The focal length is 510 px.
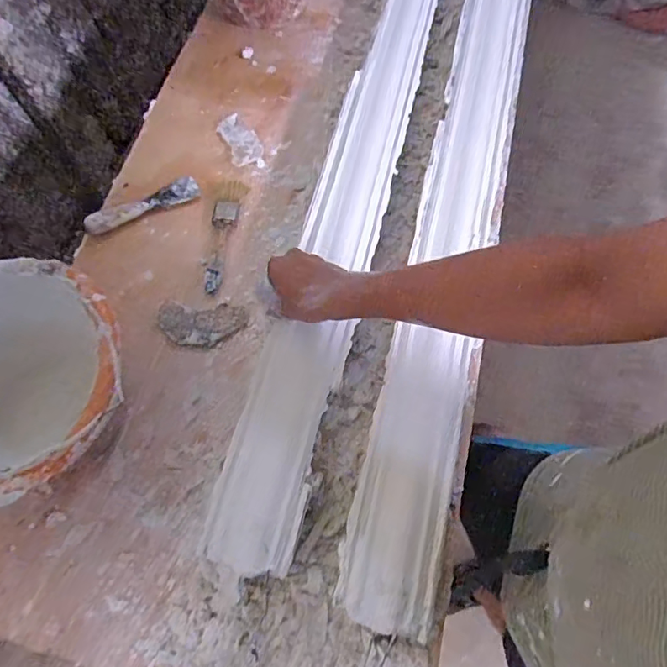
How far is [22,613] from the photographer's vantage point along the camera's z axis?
0.556 metres

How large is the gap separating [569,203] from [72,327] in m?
1.623

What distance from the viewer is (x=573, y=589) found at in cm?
37.8

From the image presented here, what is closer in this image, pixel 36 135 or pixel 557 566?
pixel 557 566

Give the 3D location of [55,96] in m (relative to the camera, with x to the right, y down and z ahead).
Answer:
(-0.639, -0.544, 1.172)

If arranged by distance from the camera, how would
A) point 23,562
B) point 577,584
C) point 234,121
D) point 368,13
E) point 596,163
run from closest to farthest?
point 577,584, point 23,562, point 234,121, point 368,13, point 596,163

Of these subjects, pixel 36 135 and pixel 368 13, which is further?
pixel 36 135

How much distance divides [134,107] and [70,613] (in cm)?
133.3

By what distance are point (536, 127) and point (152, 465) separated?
5.818 ft

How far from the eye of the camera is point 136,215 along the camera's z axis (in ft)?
2.535

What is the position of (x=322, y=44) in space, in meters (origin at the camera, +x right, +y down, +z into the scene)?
(-0.021, -0.525, 0.929)

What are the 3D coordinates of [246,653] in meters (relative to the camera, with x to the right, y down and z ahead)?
(-0.092, 0.340, 0.543)

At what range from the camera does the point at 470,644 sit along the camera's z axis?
1.285 m

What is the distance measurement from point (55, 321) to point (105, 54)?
108.4 cm

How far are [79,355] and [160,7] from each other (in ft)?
4.520

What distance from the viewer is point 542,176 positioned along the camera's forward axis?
1.763m

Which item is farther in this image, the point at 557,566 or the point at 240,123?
the point at 240,123

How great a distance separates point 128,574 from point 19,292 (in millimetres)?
345

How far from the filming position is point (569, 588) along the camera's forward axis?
1.258ft

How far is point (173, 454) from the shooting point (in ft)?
2.076

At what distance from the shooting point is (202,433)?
647 mm

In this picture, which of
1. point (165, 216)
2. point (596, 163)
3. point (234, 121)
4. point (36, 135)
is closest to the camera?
point (165, 216)

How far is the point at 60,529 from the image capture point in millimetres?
597
